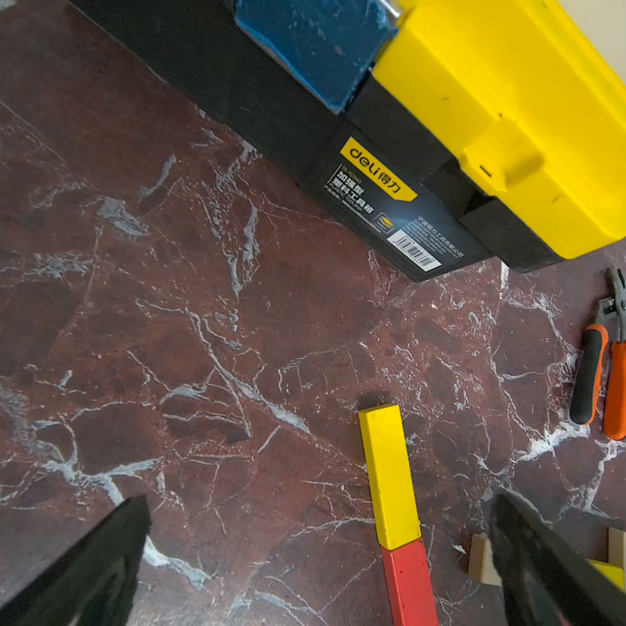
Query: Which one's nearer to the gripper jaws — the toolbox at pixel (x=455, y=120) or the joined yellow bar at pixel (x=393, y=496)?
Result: the toolbox
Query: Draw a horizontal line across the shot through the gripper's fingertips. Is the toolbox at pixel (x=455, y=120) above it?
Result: yes
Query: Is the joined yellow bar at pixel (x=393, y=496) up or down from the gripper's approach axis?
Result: down
